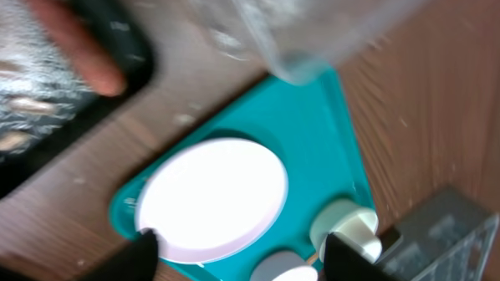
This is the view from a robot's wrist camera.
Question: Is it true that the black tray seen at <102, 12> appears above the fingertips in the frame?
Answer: Yes.

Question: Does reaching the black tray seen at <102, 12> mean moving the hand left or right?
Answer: Left.

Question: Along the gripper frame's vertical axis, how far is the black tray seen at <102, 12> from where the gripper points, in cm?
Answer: Up by 7 centimeters.

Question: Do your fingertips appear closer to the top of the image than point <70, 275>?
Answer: Yes.

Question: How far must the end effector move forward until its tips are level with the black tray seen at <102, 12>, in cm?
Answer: Roughly 15 centimeters.

